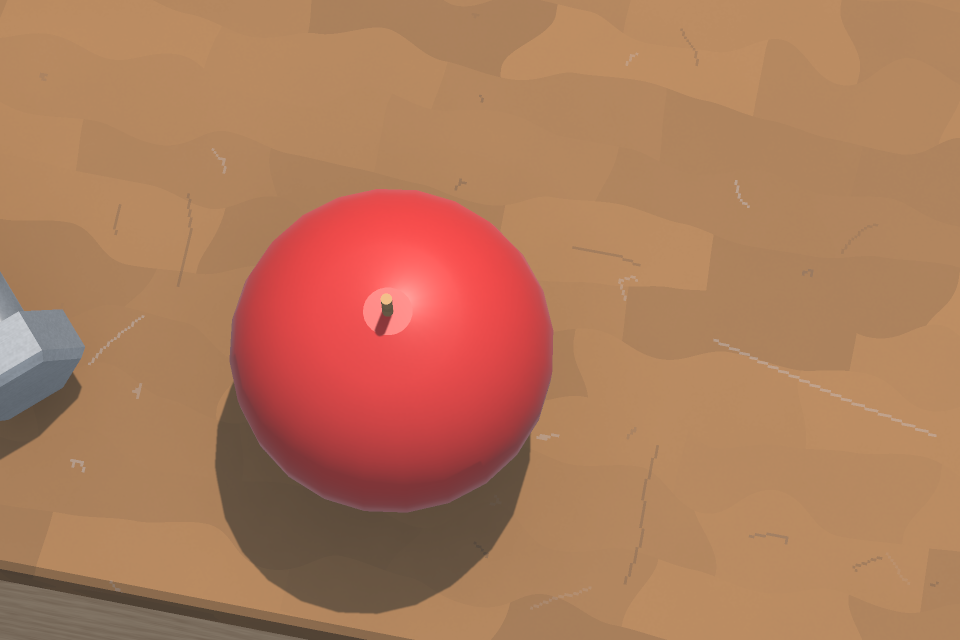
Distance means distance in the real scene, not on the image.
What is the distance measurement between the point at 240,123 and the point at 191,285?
0.046 m

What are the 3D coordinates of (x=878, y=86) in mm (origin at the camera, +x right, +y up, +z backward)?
(105, 62, -582)

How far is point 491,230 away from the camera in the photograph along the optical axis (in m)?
0.515

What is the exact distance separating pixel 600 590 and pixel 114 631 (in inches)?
28.32

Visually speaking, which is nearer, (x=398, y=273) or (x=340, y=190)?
(x=398, y=273)

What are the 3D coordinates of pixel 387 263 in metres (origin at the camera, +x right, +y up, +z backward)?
(-0.021, 0.013, -0.495)

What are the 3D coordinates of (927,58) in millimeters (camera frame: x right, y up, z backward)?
(119, 69, -584)

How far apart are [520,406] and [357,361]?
41 mm

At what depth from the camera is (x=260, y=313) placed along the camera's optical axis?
19.79 inches

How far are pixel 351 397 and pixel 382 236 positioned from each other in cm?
3.8

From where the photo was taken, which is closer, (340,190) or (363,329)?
(363,329)

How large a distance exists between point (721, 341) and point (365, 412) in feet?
0.376

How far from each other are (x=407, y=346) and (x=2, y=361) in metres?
0.105

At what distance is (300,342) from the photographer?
494 mm

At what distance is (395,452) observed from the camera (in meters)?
0.495

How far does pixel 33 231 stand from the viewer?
22.41 inches

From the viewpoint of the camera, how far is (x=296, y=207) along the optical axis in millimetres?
572

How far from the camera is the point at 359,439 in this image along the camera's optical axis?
1.619ft

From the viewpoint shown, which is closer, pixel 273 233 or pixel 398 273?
pixel 398 273

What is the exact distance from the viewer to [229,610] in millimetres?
546

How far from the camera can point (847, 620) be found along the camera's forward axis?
0.545 m
